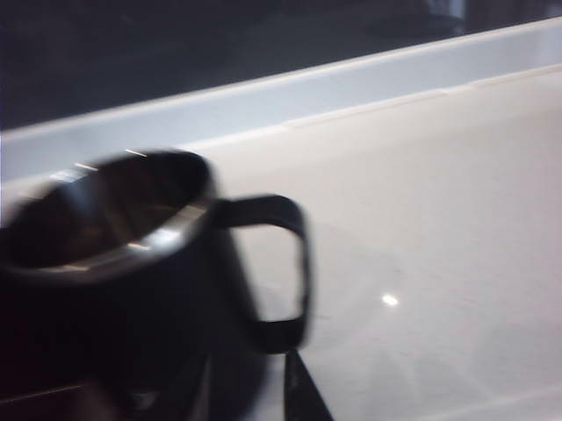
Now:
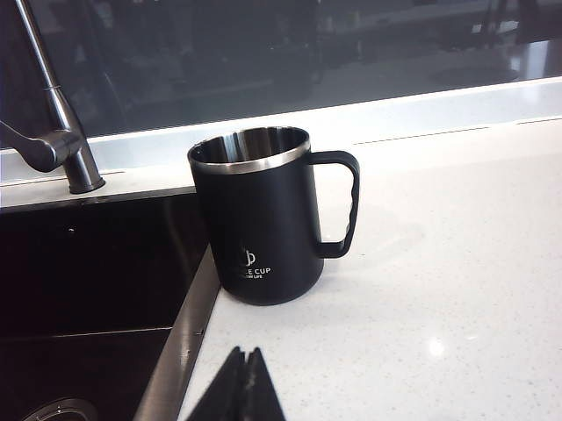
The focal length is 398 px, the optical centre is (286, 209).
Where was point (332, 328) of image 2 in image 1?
out of view
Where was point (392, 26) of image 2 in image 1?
out of view
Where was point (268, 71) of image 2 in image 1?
[169, 37]
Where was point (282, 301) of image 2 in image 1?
out of view
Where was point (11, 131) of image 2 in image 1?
out of view
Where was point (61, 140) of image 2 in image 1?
out of view
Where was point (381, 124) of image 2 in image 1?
[321, 98]
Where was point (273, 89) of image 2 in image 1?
[180, 60]
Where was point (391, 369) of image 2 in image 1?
out of view
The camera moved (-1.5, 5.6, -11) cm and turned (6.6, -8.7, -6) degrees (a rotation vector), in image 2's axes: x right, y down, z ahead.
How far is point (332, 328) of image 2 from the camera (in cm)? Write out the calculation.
Match in image 1: out of view, so can't triangulate
Depth by eye ≈ 25.7 cm
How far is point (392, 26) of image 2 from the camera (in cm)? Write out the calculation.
Match in image 1: out of view, so can't triangulate
Depth by eye ≈ 55.0 cm
